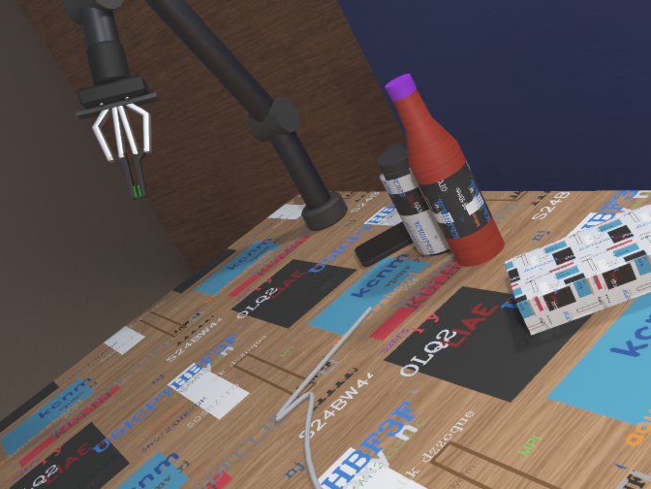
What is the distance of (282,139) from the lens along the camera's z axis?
1.162 m

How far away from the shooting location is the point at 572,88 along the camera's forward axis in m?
1.191

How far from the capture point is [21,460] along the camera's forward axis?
1009 millimetres

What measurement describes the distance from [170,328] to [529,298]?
26.02 inches

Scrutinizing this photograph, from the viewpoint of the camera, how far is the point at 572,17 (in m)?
1.111

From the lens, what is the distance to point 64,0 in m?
0.943

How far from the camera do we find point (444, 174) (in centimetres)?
81.5

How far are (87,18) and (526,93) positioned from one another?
28.96 inches

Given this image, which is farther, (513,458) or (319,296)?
(319,296)

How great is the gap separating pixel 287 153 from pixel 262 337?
0.336 m

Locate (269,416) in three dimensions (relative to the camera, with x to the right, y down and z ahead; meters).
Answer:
(-0.061, 0.188, 0.794)

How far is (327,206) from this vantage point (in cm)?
119.6

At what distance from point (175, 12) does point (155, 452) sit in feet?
1.966

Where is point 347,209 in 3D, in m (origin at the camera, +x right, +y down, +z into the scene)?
(0.036, -0.059, 1.226)

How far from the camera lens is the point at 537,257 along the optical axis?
28.92 inches

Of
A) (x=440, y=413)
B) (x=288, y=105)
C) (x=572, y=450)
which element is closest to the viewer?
(x=572, y=450)
